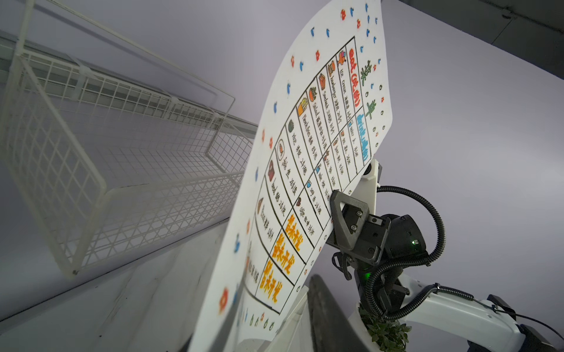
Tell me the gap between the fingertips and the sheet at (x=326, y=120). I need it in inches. about 5.1 in
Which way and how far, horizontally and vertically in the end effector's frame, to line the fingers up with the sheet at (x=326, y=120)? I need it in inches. right 1.7 in / up 1.9 in
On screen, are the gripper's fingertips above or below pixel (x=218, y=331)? above
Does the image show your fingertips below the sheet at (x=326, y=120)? yes
